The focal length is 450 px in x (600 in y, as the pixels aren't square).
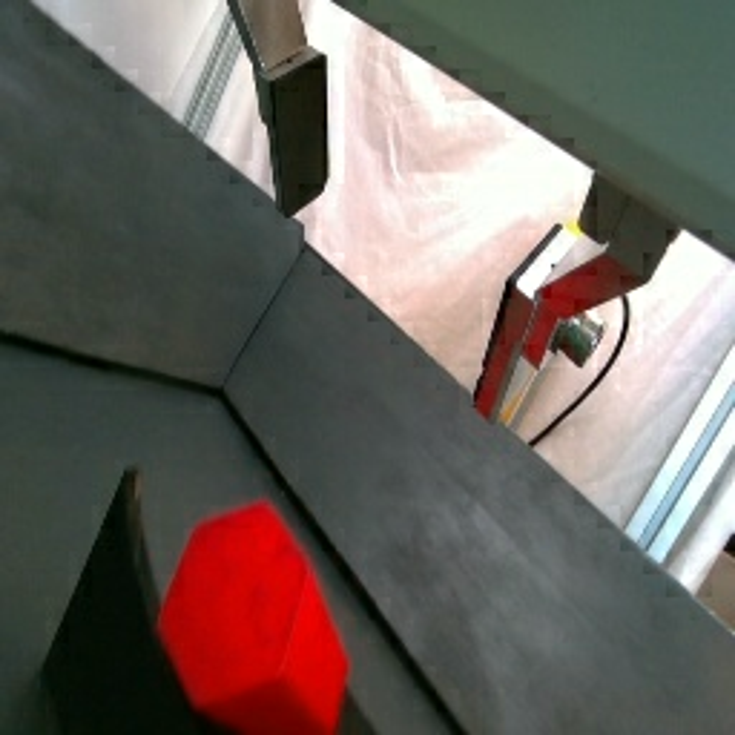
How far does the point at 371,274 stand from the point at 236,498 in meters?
0.386

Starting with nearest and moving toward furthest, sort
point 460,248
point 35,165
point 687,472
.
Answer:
1. point 35,165
2. point 687,472
3. point 460,248

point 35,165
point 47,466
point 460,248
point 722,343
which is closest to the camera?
point 47,466

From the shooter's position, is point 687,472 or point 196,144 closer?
point 687,472

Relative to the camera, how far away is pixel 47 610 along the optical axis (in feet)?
0.655

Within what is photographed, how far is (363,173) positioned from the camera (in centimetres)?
72.0

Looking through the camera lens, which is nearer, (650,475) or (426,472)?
(426,472)

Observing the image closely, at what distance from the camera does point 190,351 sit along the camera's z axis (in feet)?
1.464

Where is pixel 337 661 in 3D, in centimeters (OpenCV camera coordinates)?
(-1.0, 9.9, 20.3)

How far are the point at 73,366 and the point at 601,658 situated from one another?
0.439m

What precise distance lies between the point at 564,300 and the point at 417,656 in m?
0.288

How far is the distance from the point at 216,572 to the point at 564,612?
0.306 meters

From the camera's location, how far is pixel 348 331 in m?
0.528

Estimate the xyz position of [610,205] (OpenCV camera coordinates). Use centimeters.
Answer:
(5.1, -2.5, 9.0)

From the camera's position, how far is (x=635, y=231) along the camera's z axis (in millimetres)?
87

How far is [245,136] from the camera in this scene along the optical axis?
885 millimetres

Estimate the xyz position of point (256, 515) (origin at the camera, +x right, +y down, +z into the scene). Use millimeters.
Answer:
(-36, 38, 157)

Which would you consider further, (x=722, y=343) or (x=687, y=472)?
(x=722, y=343)

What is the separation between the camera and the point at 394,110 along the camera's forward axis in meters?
0.714

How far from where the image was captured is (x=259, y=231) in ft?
1.792

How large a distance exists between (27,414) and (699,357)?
0.594 metres

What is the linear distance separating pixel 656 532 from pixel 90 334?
530 millimetres

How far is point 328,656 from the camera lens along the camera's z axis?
184 millimetres
